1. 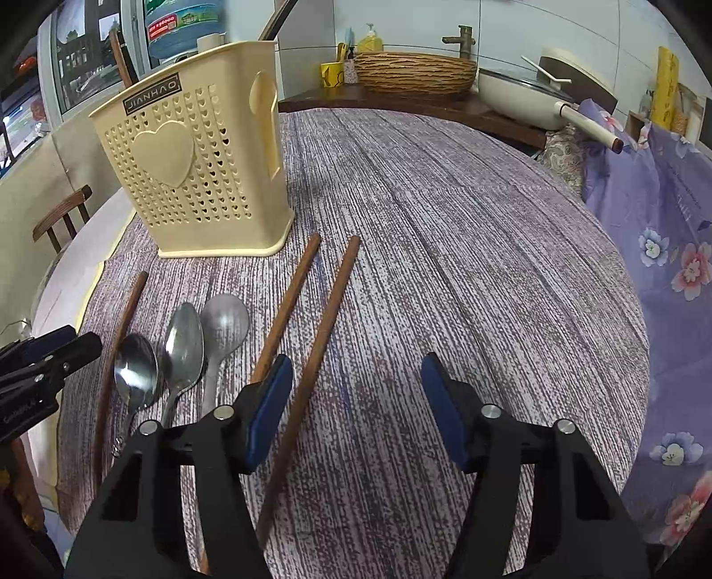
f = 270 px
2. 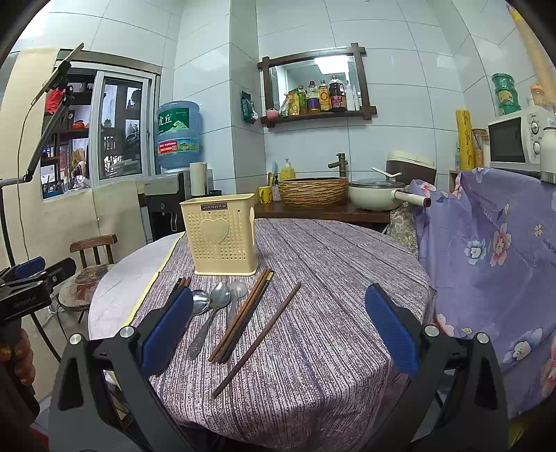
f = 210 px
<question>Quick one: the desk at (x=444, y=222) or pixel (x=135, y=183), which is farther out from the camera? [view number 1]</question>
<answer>desk at (x=444, y=222)</answer>
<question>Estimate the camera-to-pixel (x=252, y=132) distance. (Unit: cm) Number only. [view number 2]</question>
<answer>128.8</answer>
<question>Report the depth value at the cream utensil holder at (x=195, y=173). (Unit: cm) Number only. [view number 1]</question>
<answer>14.7</answer>
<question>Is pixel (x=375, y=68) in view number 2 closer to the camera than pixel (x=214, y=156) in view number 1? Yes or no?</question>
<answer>No.</answer>
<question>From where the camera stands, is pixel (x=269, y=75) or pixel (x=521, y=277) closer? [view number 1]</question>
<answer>pixel (x=269, y=75)</answer>
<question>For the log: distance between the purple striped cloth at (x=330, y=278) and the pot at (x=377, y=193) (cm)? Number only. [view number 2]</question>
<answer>60.3</answer>
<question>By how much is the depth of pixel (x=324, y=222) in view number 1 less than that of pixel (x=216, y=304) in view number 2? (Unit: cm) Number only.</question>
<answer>7.7</answer>
